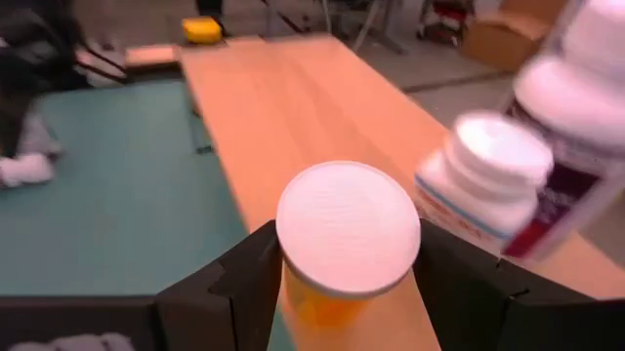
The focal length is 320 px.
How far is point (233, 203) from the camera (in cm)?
38.4
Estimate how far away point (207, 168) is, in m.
0.421
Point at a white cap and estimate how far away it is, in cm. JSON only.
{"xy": [348, 225], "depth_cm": 9.2}
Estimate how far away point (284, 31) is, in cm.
287.4
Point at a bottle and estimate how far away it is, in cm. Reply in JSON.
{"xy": [480, 178], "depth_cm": 12.3}
